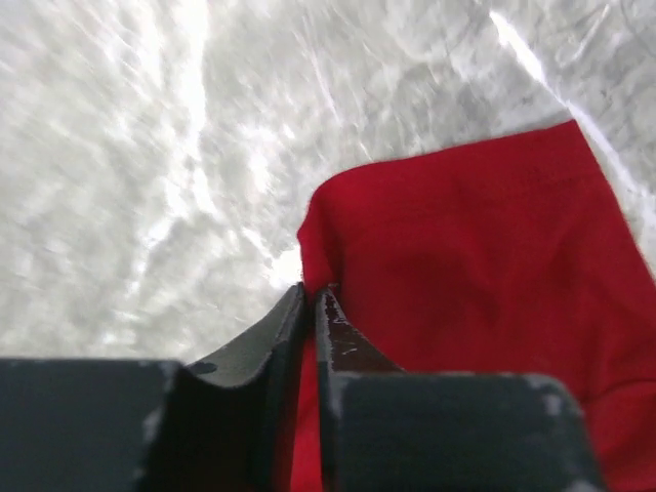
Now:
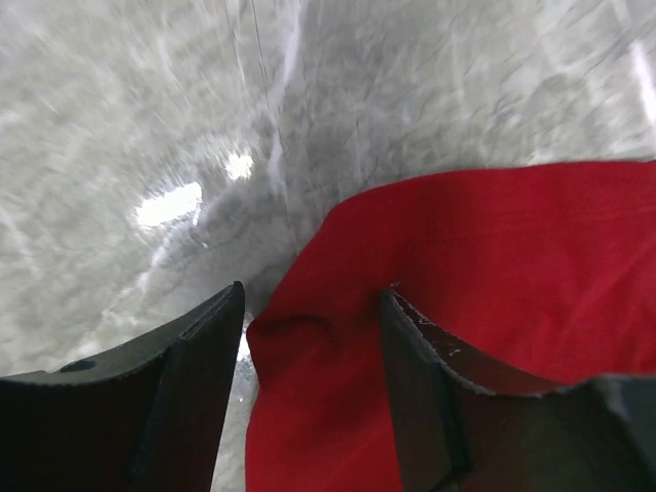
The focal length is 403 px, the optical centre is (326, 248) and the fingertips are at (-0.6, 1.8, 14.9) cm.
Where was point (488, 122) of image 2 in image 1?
[360, 122]
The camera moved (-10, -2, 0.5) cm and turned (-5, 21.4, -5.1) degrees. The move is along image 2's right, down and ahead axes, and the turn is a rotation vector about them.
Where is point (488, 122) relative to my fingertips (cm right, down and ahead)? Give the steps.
In image 1: (360, 122)
Lens distortion: small
Without the rotation = (360, 122) rotated by (5, -21.4, 5.1) degrees = (219, 73)
Shift in x = 219 - 488 = -269 px
Pixels from centre = 219 - 326 = -107 px
Depth = (focal length × move right - pixels from centre × move ahead) / shift = (403 × (-10) - (-107) × 0.5) / (-269) = (-4030 - (-53.5)) / (-269) = -3976.5 / (-269) = 14.8 cm
Right of the camera = (x - centre x) × depth / focal length = (488 - 326) × 14.8 / 403 = 5.9 cm
Down from the camera = (y - centre y) × depth / focal length = (122 - 248) × 14.8 / 403 = -4.6 cm
Offset = (right, down, depth) - fingertips = (5.9, -4.6, 14.8) - (-0.6, 1.8, 14.9) = (6.5, -6.4, -0.1) cm
Would the fingertips close on that exact spot? no
